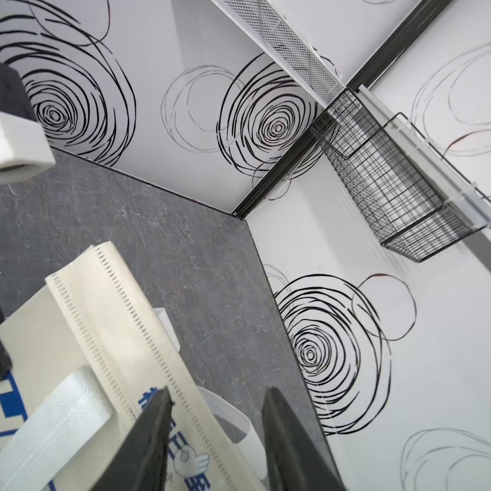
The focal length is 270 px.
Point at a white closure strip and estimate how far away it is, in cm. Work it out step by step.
Location: (74, 411)
Edge pixels: (26, 420), (69, 460)
Apparent span = √((69 - 26)² + (460 - 420)²) = 59 px
Actual span ≈ 2.5 cm
Distance = focal length · actual span / apparent span = 270 · 2.5 / 59 = 11.4 cm
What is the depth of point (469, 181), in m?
0.44
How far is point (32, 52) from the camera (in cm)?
46.6
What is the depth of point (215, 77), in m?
0.57
